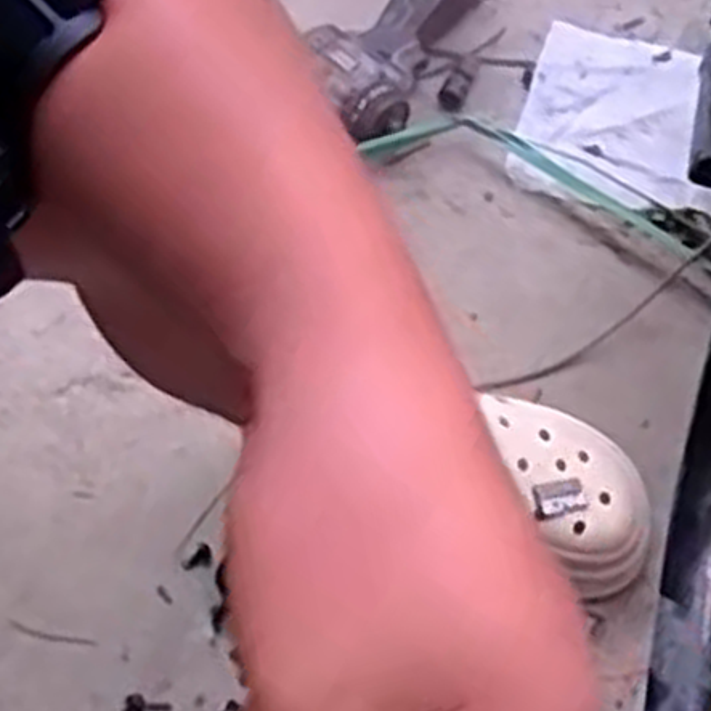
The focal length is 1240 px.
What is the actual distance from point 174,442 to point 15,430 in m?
0.117

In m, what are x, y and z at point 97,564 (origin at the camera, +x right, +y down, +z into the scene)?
(-0.176, 0.141, 0.864)

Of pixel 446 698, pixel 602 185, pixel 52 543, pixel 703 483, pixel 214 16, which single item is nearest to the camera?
pixel 446 698

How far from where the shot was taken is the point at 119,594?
0.853m

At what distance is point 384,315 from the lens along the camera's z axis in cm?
25.9

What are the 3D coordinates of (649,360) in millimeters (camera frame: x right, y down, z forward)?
(225, 3, 950)

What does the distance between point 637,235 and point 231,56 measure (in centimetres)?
71.6

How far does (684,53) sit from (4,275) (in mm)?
837

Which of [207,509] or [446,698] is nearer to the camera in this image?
[446,698]

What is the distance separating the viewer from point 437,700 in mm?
243

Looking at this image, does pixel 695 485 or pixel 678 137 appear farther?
pixel 678 137

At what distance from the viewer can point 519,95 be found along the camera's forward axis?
102.8cm

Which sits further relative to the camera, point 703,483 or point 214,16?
point 703,483

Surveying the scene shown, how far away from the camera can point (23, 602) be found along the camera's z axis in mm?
851

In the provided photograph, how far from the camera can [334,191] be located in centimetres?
26.7

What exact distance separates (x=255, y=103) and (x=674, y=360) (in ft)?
2.369

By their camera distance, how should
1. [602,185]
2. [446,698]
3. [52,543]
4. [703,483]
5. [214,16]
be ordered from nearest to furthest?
[446,698] → [214,16] → [703,483] → [52,543] → [602,185]

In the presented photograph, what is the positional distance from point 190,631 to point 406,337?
62.5 cm

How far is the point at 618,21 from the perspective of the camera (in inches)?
41.64

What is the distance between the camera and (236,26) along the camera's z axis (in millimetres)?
286

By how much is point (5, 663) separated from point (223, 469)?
19.0 cm

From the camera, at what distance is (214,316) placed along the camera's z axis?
27.3cm

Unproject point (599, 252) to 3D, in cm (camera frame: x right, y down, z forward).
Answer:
(19.0, -8.0, 96.1)
